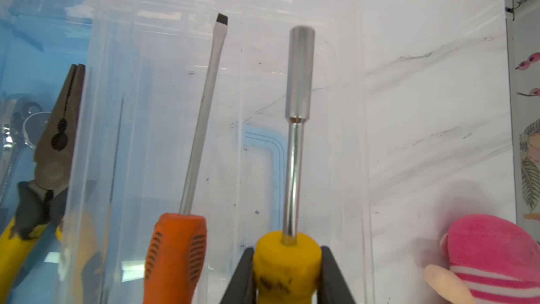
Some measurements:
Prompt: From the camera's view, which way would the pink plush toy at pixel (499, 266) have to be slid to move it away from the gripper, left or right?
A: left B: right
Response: B: right

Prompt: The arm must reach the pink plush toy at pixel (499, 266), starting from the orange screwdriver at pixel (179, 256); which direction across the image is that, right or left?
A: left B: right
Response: B: right

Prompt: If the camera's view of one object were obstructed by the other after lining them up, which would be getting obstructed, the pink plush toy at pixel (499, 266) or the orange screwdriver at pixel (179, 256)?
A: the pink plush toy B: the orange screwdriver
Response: A: the pink plush toy

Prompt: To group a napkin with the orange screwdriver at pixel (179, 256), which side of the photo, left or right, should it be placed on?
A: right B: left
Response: B: left

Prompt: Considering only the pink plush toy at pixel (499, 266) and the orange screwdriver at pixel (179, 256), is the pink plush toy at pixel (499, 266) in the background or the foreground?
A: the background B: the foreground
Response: A: the background

